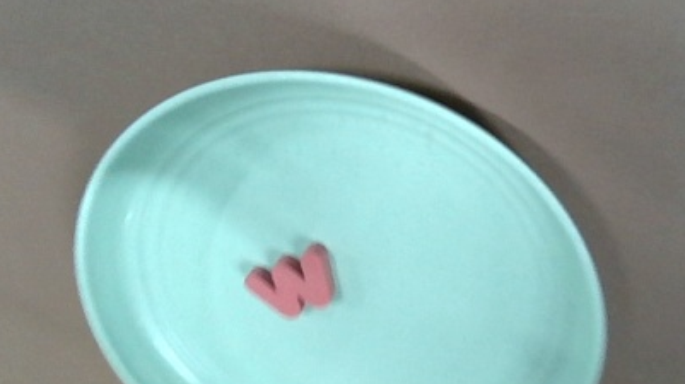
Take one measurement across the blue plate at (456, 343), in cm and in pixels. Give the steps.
Actual size ~ 19.1 cm
Edge pixels: (77, 276), (597, 285)
Size in pixels = sqrt((597 - 77)**2 + (285 - 276)**2) = 520 px
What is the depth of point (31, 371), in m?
0.326
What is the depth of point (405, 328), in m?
0.270
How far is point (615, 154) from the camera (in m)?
0.222
